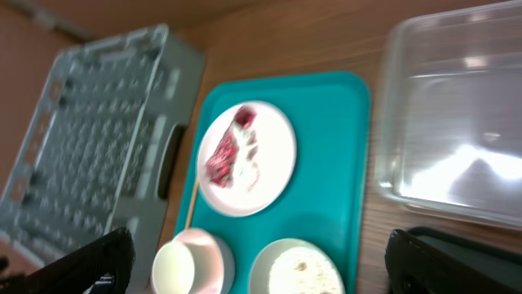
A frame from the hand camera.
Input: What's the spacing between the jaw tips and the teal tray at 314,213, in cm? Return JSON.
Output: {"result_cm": 28.7}
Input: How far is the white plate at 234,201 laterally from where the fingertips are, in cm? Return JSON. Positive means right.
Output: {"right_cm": -4.1}
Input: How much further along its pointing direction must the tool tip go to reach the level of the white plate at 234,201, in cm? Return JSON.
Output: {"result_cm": 27.7}
